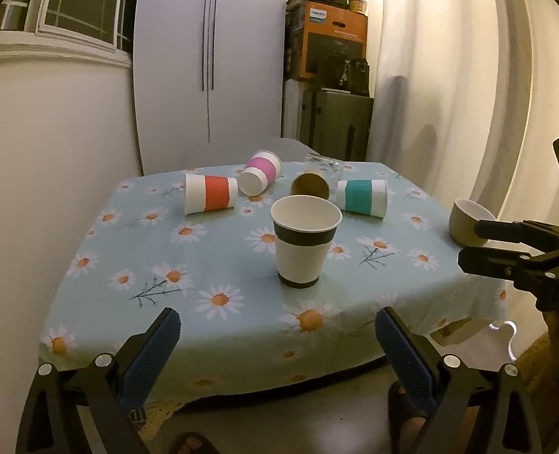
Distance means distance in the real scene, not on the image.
Distance (the spot at pixel (105, 141), the spot at pixel (135, 397)): 129.0 cm
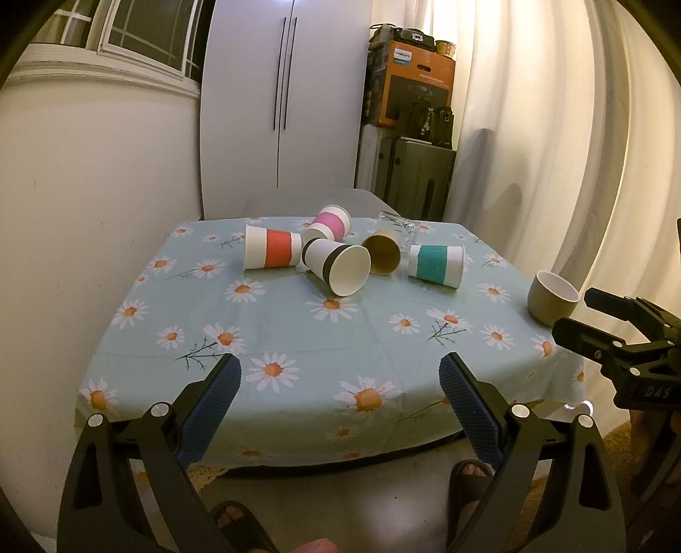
Distance (the spot at pixel (518, 150), the spot at pixel (173, 163)): 158.3 cm
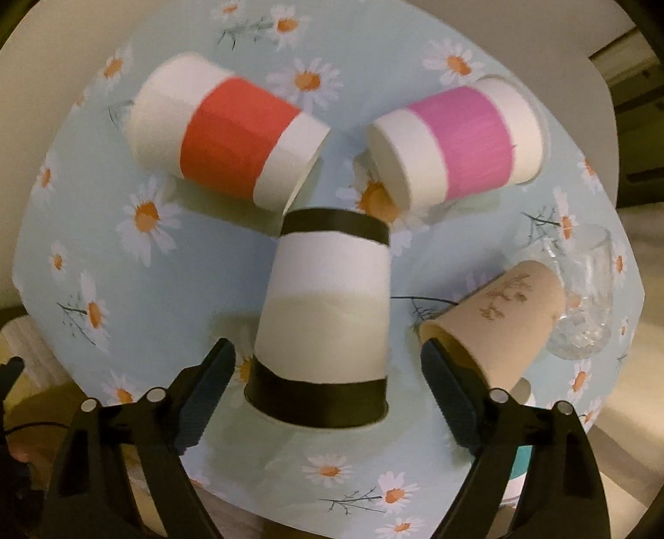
Distance (the spot at pixel (296, 69), the spot at pixel (340, 448)): 27.9 cm
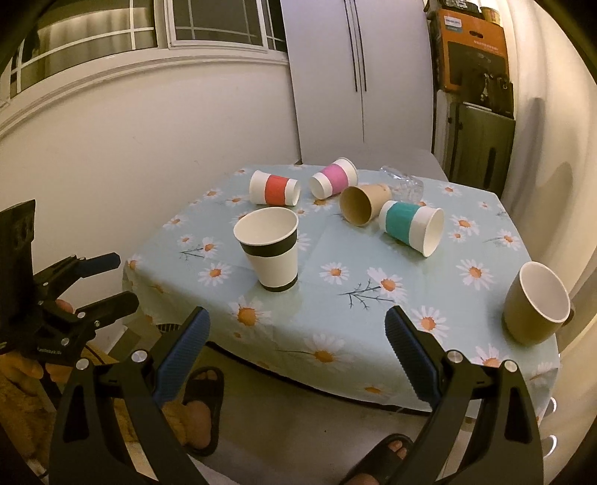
Distance (the spot at pixel (148, 308), the spot at pixel (386, 121)): 162.6 cm
